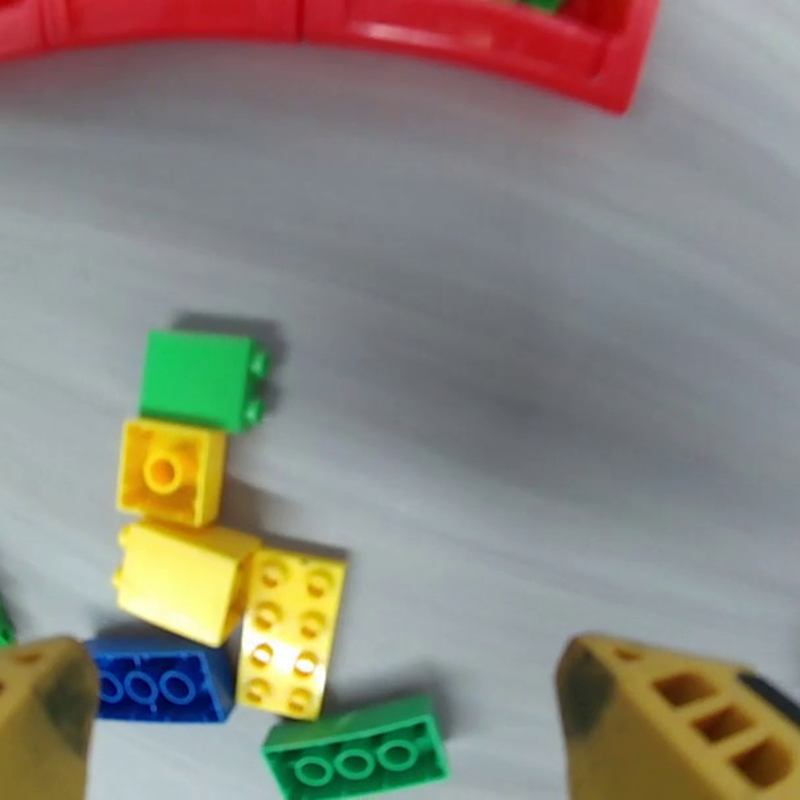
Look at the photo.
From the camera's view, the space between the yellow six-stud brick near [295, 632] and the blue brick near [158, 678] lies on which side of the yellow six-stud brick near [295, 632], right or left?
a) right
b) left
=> b
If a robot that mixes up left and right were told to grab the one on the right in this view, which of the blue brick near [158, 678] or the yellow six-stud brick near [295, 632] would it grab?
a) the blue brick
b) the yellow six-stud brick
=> a
